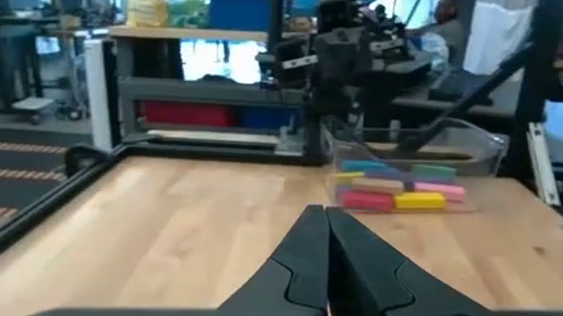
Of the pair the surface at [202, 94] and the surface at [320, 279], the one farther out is the surface at [202, 94].
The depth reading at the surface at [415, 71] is 47.0 inches.
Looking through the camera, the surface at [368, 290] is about 2.6 inches away.
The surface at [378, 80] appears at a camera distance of 44.6 inches.
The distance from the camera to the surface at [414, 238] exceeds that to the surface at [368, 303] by 18.2 inches.
